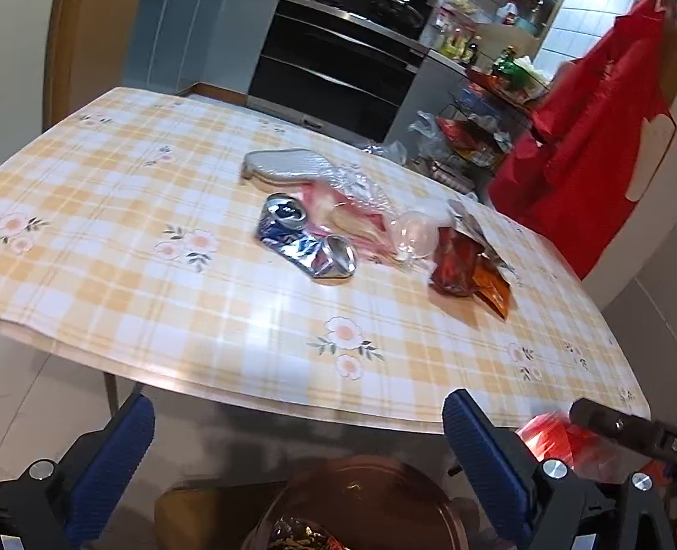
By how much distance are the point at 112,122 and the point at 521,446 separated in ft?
2.07

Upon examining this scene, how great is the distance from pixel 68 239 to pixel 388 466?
425 millimetres

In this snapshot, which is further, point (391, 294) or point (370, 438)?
point (370, 438)

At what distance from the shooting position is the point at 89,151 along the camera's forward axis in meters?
0.39

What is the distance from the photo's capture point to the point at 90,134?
419 millimetres

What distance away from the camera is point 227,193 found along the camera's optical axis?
433 millimetres

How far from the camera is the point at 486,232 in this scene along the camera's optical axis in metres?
0.71

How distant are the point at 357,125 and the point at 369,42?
1.809ft

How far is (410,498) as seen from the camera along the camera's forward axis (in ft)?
1.27

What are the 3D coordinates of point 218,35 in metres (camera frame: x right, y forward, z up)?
(-0.665, 1.737, 1.451)

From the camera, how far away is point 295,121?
2.12m

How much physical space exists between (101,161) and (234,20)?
189.3 centimetres

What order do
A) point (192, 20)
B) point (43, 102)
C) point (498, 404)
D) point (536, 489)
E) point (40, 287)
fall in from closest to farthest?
1. point (536, 489)
2. point (40, 287)
3. point (498, 404)
4. point (43, 102)
5. point (192, 20)

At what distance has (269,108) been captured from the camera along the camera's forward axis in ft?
6.78

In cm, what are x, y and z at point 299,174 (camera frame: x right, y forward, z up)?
(-5.4, 50.7, 14.6)

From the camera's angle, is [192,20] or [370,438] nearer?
[370,438]

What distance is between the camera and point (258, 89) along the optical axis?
6.557 ft

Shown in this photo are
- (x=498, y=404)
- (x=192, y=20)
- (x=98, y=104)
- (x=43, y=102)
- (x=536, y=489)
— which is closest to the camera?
(x=536, y=489)

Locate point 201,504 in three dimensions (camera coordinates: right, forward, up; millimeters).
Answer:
(-209, 460, -364)

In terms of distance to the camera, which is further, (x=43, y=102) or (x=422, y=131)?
(x=422, y=131)

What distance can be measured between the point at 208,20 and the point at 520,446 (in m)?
2.21

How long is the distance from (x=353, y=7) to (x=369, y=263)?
92.15 inches

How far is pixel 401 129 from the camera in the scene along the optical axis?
2.11 metres
